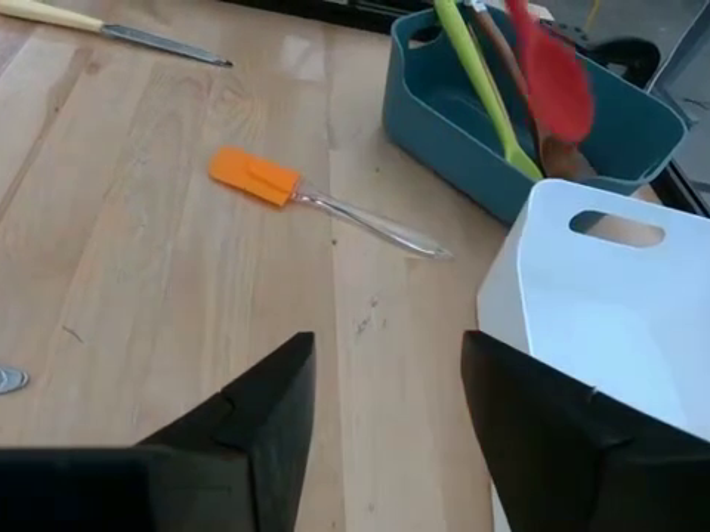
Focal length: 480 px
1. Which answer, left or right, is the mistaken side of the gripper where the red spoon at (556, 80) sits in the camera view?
left
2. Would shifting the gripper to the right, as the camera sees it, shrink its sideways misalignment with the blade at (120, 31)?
no
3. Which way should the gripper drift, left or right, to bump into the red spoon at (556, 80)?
right
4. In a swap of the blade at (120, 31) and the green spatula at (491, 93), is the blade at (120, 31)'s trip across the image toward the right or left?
right
